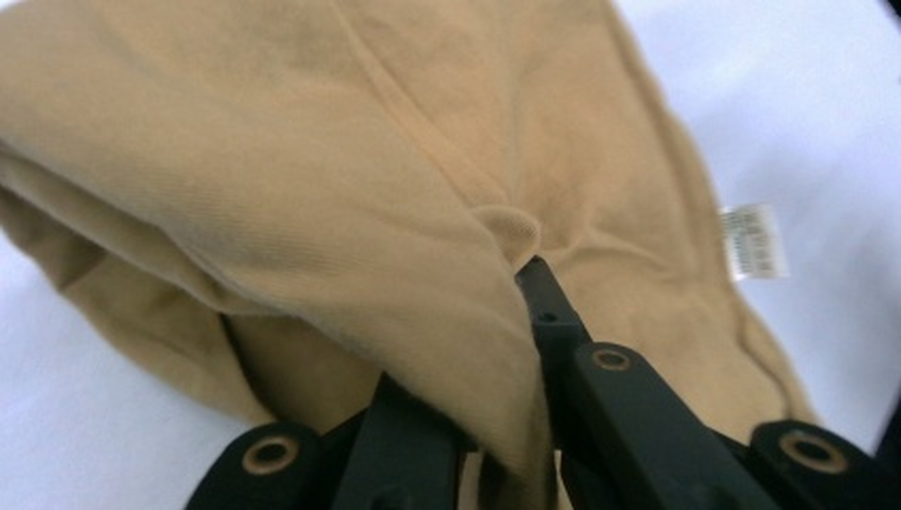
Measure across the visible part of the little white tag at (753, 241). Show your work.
True size ≈ 2.3 cm
Edge pixels: (748, 205), (759, 277)
Size in the image = sqrt((759 - 748)^2 + (277 - 205)^2) = 73 px
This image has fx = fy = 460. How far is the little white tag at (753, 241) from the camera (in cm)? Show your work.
Depth = focal length * true size / size in the image = 460 * 2.3 / 73 = 14.5 cm
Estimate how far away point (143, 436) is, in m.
0.106
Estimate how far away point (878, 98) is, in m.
0.281
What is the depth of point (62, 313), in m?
0.105
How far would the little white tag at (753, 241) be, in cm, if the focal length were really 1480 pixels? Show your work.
Depth = focal length * true size / size in the image = 1480 * 2.3 / 73 = 46.6 cm
